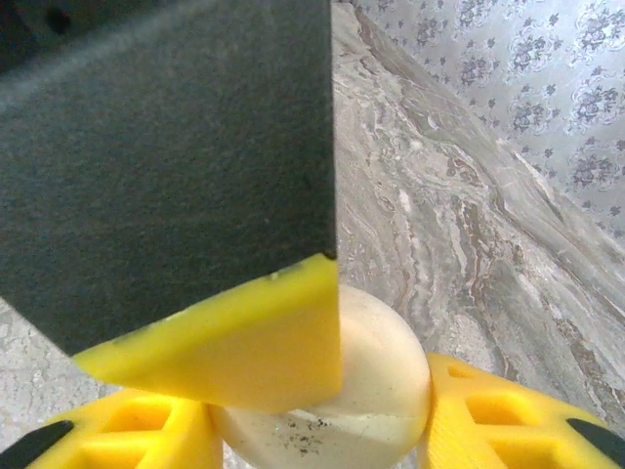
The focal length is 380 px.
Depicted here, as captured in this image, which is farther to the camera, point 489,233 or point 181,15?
point 489,233

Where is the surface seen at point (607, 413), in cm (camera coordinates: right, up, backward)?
(25.2, -15.4, -32.5)

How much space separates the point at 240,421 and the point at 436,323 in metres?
0.289

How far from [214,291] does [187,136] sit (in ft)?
0.063

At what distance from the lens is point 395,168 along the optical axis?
44.5cm

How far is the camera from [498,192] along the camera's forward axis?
18.71 inches

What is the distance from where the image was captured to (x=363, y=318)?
3.11 inches

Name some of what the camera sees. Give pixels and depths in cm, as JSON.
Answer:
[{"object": "case", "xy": [371, 391], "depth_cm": 6.9}]

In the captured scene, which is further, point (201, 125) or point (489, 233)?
point (489, 233)

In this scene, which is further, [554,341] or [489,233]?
[489,233]

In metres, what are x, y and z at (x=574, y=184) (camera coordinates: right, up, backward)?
(0.357, 0.068, -0.518)

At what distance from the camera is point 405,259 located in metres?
0.366

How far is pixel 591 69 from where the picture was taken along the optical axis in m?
0.470

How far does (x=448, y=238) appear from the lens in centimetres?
39.9

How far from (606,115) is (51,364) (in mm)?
619

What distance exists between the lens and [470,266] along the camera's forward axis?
15.13 inches

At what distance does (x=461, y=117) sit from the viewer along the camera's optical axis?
1.848ft
